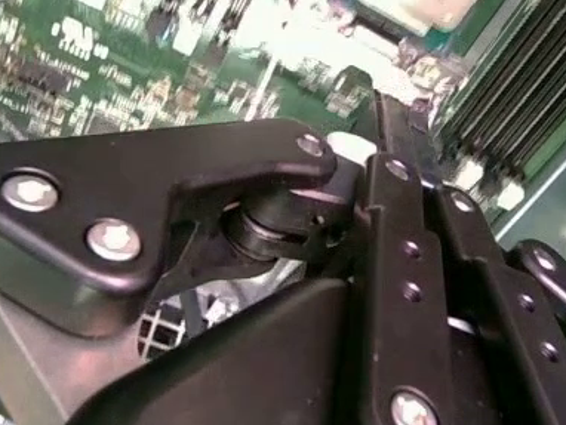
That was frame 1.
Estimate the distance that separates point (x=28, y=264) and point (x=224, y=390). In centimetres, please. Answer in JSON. {"result_cm": 2.6}
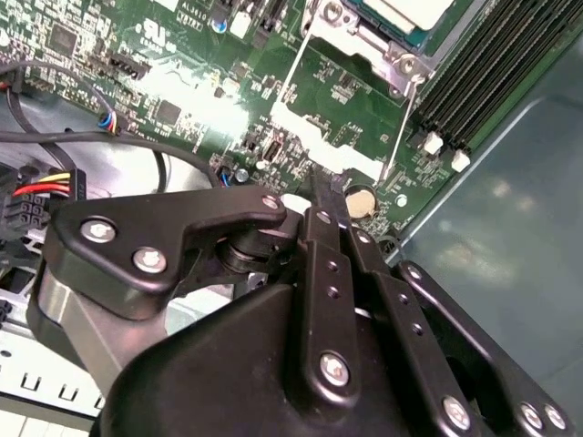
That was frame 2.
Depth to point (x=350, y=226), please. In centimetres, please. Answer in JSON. {"result_cm": 12.9}
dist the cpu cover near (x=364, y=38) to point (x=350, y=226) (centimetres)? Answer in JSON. {"result_cm": 10.2}
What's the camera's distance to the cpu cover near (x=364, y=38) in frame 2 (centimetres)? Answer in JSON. {"result_cm": 17.4}
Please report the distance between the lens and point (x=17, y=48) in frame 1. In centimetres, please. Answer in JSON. {"result_cm": 22.0}
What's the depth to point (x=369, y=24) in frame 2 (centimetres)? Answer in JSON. {"result_cm": 17.3}
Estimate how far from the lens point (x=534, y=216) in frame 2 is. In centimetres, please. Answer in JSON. {"result_cm": 16.1}
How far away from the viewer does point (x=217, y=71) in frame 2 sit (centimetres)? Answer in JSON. {"result_cm": 18.6}
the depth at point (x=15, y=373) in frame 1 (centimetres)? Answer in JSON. {"result_cm": 7.1}
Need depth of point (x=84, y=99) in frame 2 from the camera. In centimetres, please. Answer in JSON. {"result_cm": 19.2}
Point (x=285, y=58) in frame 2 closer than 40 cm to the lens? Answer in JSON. {"result": true}
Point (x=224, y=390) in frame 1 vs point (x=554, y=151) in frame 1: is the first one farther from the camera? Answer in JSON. {"result": false}
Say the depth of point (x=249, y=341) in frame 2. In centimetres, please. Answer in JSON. {"result_cm": 6.8}
